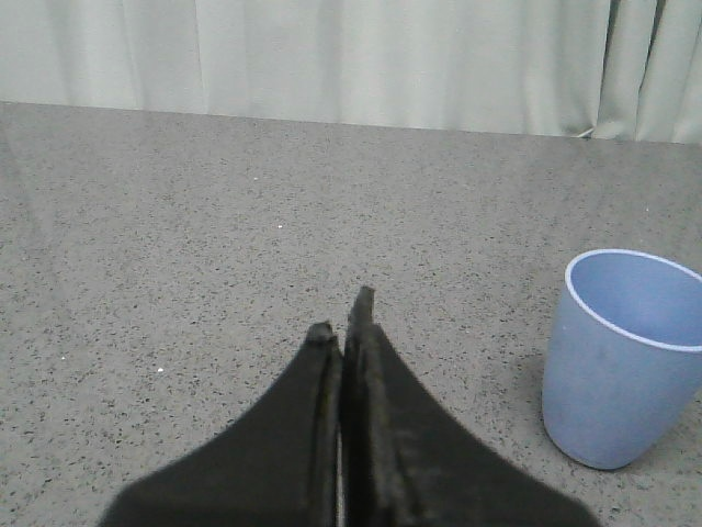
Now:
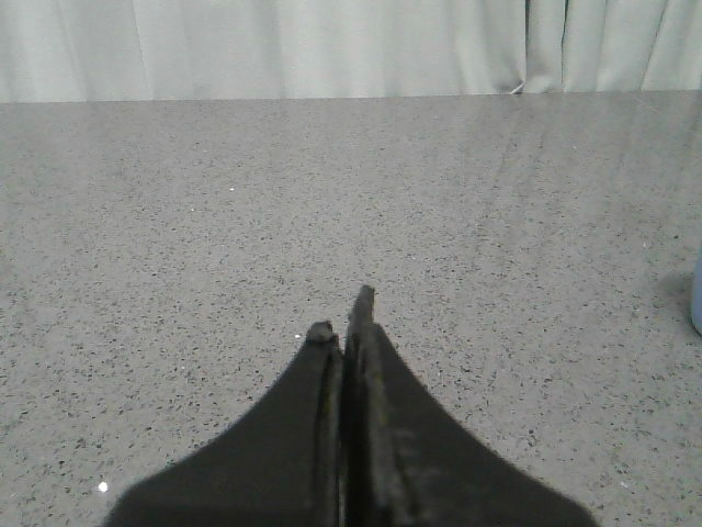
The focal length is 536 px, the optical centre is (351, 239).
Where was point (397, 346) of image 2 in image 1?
hidden
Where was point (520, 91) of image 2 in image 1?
[589, 136]
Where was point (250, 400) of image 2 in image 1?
hidden
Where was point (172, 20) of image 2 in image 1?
[235, 37]
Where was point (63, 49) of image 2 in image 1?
[123, 57]
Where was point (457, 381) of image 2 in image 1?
hidden
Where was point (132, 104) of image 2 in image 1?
[186, 117]
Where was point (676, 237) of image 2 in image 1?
out of view
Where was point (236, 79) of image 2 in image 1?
[292, 100]
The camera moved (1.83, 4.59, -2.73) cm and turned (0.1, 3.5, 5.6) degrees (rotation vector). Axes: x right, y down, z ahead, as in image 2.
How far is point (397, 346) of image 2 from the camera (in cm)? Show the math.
Same point in image 1: hidden, so can't triangulate
Depth by eye ≈ 34.2 cm
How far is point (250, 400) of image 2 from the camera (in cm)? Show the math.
Same point in image 1: hidden, so can't triangulate
Depth by eye ≈ 30.7 cm
